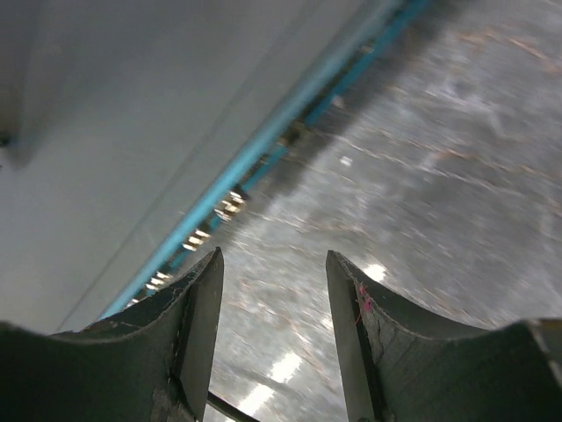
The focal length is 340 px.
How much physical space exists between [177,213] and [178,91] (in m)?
0.05

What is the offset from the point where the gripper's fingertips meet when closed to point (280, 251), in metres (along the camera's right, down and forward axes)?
(0.003, 0.002, 0.048)

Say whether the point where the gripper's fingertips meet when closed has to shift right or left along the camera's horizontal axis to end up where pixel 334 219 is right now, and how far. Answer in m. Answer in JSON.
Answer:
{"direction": "right", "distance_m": 0.031}

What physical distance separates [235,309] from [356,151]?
4.90 inches

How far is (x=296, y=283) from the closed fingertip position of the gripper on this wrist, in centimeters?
5.5

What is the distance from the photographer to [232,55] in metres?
0.13

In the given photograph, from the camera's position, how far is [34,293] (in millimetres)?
220

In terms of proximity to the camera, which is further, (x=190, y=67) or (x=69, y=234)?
(x=69, y=234)

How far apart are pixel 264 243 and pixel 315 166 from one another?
5.4 centimetres

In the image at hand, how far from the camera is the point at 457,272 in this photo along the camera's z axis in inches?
6.39

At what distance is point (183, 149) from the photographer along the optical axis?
15.1cm

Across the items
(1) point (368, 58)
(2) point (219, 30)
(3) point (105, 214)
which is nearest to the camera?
(2) point (219, 30)

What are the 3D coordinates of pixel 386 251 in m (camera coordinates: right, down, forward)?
(0.054, 0.020, 0.173)

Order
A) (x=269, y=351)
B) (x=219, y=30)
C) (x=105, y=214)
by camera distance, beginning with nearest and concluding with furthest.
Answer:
(x=219, y=30), (x=105, y=214), (x=269, y=351)

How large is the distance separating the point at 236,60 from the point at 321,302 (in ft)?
0.44

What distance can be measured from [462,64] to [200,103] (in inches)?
4.36

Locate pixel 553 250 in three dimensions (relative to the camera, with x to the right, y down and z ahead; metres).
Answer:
(0.117, 0.016, 0.145)

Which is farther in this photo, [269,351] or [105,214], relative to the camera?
[269,351]

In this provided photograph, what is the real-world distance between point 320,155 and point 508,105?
3.27 inches

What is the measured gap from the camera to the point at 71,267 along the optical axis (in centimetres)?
19.9

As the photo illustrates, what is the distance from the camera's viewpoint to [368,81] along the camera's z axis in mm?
158

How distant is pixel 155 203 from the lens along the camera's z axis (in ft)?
0.54

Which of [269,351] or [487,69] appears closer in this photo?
[487,69]

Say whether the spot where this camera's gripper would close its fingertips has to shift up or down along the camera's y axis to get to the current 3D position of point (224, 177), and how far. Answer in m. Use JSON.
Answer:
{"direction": "up", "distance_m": 0.035}

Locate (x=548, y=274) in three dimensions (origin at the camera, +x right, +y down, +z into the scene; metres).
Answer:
(0.117, 0.027, 0.148)

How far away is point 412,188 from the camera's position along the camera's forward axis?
0.531 ft

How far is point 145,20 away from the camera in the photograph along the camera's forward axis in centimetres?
14.4
